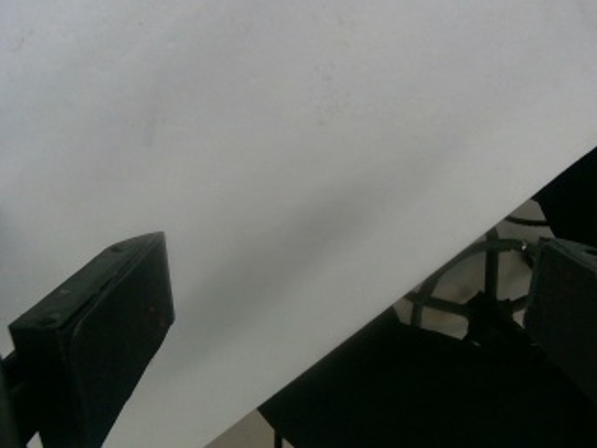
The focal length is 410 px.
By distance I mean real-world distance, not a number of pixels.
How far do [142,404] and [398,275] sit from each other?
117 millimetres

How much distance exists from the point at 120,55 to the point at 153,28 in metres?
0.014

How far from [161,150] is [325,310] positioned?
0.087 m

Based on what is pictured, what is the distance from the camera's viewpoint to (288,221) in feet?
0.502

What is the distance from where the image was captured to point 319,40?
0.139 metres

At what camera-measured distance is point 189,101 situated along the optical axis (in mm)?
140

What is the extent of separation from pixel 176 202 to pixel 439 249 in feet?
0.339

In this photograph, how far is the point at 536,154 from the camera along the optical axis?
0.156m

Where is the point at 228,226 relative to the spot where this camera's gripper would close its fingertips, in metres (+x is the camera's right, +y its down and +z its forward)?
(-0.038, -0.007, 0.038)

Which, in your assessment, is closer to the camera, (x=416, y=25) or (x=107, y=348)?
(x=107, y=348)

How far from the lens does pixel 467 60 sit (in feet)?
0.475

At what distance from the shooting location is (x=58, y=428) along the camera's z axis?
6.1 cm

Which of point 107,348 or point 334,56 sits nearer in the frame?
point 107,348

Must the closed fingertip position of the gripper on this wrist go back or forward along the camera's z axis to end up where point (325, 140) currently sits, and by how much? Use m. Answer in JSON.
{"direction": "forward", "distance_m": 0.034}

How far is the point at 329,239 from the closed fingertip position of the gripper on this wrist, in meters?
0.043

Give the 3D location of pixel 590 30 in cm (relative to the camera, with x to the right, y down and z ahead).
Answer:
(10.8, -7.1, 14.6)

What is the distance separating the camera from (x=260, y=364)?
0.547 ft

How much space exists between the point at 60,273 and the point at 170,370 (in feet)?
0.185

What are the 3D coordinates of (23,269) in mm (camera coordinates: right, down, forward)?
(-100, 17, 148)

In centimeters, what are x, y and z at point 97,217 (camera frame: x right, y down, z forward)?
(-7.2, -0.2, 14.6)

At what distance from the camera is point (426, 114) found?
0.486 ft

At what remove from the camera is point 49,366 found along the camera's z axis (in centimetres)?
5.8

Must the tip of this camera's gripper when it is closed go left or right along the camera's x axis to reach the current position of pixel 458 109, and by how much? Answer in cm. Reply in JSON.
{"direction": "right", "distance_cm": 4.7}

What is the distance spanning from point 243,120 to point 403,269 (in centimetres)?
8.5

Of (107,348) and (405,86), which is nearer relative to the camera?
(107,348)
